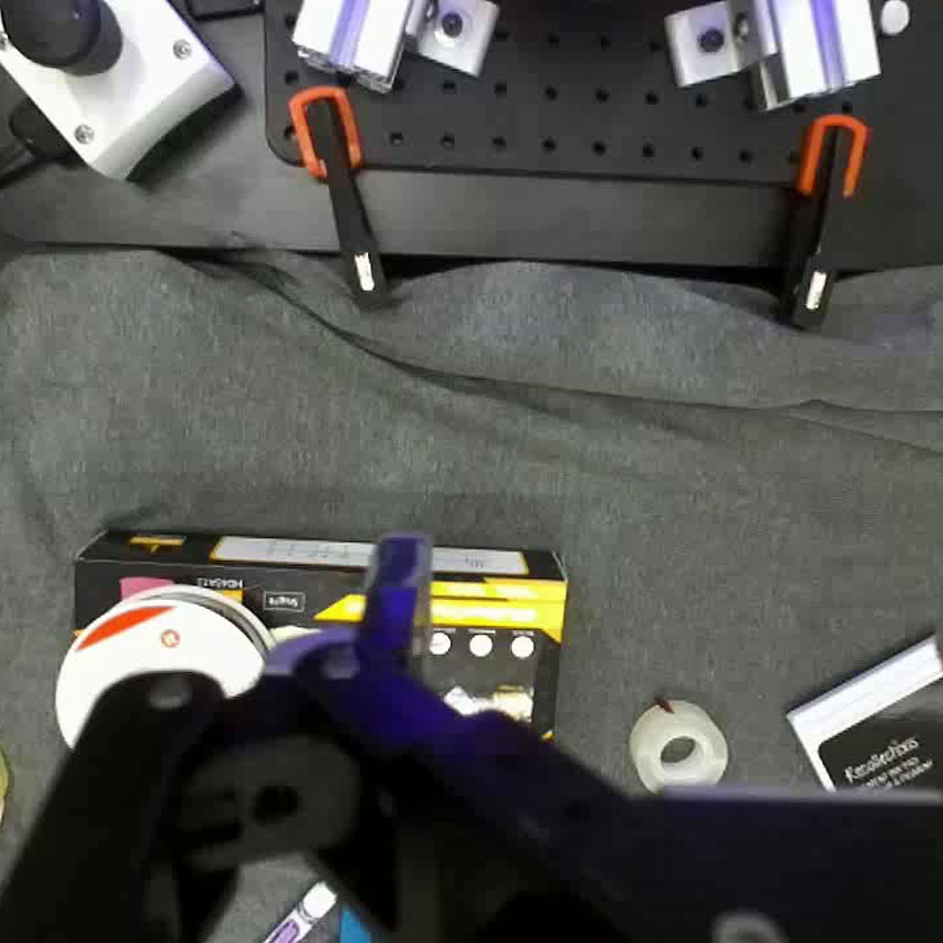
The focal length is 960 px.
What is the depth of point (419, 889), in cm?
9.9
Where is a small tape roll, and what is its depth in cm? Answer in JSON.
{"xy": [671, 724], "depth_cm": 55.8}
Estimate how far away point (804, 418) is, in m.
0.535
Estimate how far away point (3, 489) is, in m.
0.515
